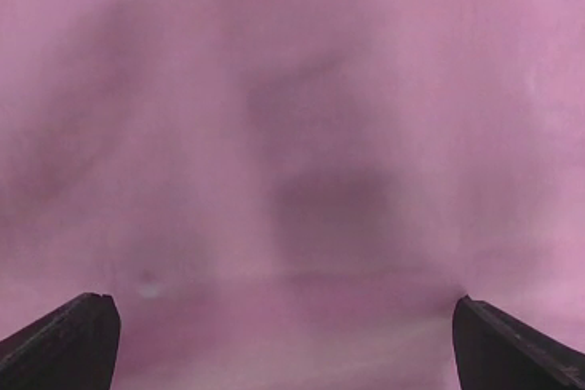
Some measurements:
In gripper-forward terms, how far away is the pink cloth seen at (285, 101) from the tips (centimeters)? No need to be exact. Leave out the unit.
4
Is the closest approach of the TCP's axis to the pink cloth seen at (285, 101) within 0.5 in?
no
